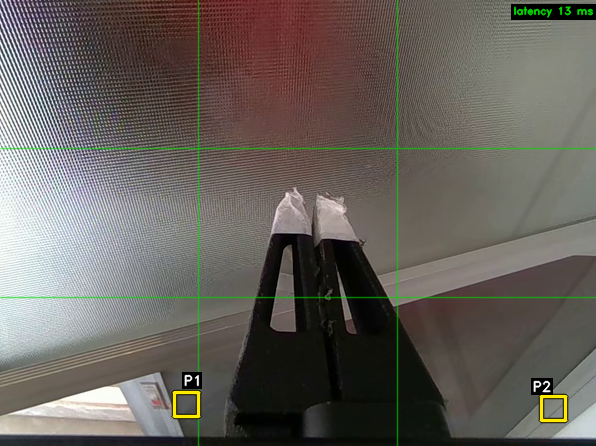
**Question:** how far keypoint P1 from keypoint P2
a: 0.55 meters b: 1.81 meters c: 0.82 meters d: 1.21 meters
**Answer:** a

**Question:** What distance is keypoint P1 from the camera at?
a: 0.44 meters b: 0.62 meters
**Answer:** b

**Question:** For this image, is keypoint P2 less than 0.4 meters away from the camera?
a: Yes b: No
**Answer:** b

